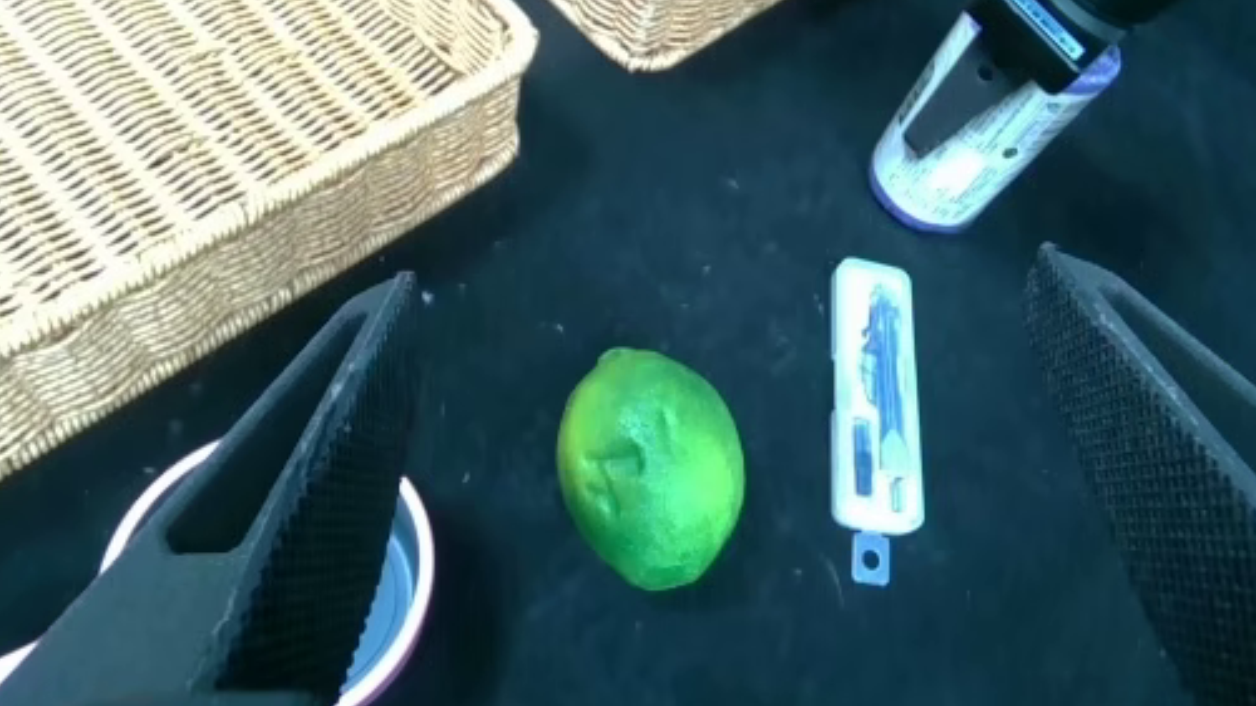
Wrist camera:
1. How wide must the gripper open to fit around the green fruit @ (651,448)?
6.3 centimetres
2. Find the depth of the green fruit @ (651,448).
26.5 centimetres
